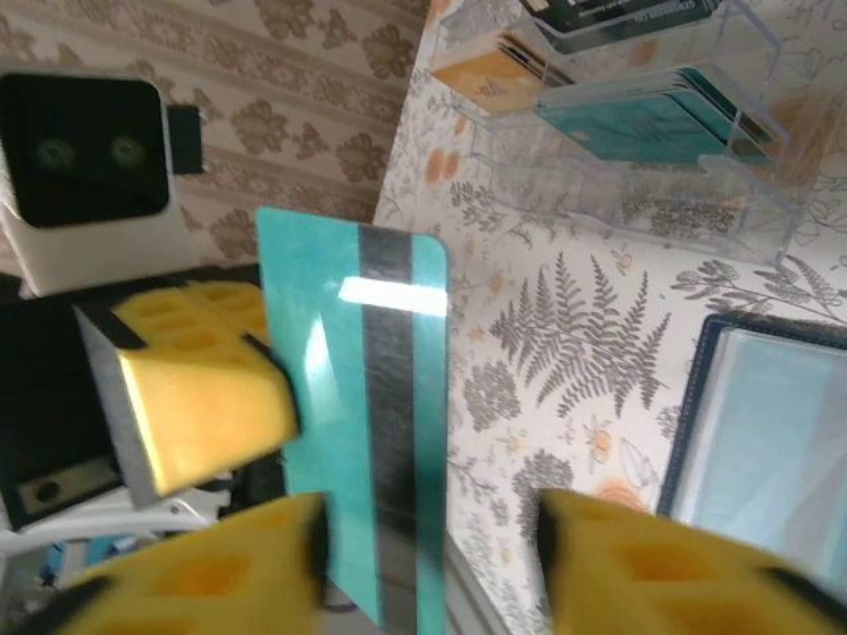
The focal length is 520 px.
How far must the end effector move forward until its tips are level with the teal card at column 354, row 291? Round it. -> ~1 cm
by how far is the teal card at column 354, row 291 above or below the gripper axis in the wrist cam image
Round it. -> Up: 4 cm
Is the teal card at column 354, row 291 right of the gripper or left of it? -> Left
